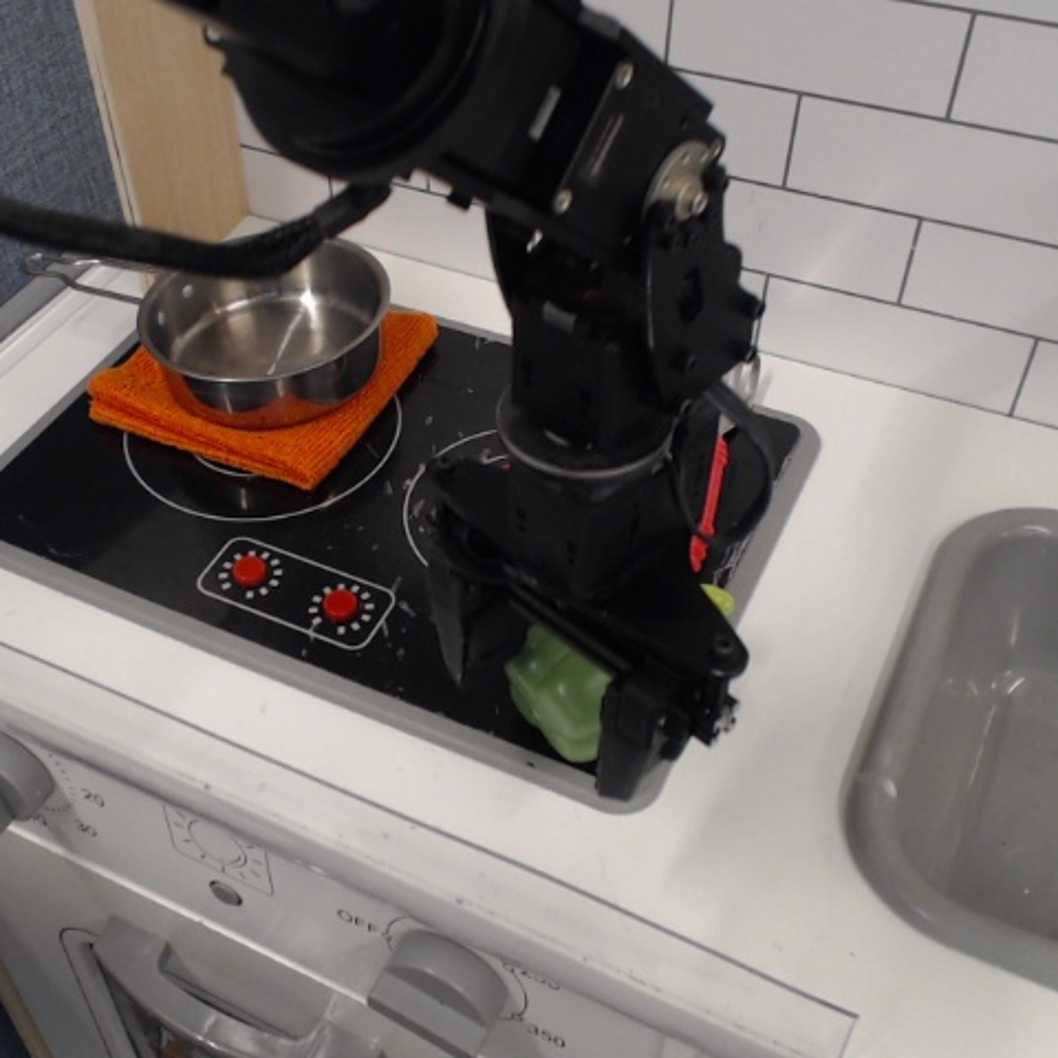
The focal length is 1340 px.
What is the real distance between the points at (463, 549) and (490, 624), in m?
0.033
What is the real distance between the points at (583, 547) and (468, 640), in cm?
7.5
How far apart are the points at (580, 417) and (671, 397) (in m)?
0.020
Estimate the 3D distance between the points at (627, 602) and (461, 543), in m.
0.055
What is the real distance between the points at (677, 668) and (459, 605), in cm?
6.7
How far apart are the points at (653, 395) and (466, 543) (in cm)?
8.8
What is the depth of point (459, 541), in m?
0.360
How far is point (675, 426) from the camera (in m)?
0.308
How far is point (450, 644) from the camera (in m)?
0.382
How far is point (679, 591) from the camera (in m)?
0.327
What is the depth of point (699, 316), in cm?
27.6
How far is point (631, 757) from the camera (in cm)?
33.8
